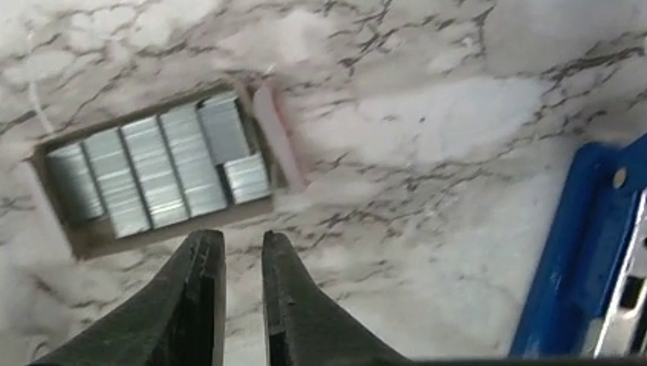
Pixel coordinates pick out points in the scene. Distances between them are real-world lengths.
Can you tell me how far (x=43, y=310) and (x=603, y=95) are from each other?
198mm

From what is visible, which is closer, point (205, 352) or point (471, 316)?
point (205, 352)

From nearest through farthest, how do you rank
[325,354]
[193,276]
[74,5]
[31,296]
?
[325,354] → [193,276] → [74,5] → [31,296]

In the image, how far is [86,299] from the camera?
225mm

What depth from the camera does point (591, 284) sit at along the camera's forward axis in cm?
20.5

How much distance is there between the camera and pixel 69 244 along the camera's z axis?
0.214 m

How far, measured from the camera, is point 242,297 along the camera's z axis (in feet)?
0.736

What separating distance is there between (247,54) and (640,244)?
0.127 metres

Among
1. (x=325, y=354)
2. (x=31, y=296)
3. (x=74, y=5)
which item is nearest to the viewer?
(x=325, y=354)

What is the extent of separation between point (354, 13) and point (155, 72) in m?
0.065

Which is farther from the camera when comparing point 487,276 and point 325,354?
point 487,276

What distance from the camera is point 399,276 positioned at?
0.735 feet

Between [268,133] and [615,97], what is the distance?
10.8 cm

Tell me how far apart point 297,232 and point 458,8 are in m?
0.087

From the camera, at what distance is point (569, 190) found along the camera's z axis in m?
0.214

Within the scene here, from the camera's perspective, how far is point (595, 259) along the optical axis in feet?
0.672

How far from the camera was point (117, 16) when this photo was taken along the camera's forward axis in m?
0.203

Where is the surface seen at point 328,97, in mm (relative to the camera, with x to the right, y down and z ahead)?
(1, -27, 210)

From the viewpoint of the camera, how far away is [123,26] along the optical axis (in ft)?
0.668

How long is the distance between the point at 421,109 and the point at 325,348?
13.9cm

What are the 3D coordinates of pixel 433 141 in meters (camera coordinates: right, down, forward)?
(0.034, -0.013, 0.214)

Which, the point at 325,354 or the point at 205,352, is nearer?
the point at 325,354

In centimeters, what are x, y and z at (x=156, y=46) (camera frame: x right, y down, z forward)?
(-5.3, -4.3, 20.5)
